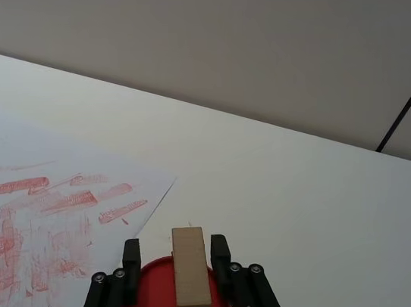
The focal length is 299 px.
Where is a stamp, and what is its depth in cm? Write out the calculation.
Position in the image: (190, 266)
Endpoints: (174, 269), (207, 267)
Span in the image = sqrt((207 - 174)^2 + (269 - 267)^2) = 33 px
Actual span ≈ 1.7 cm
Distance = focal length * actual span / span in the image = 299 * 1.7 / 33 = 15.4 cm
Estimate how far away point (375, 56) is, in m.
0.280
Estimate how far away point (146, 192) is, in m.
0.254
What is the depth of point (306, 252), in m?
0.222
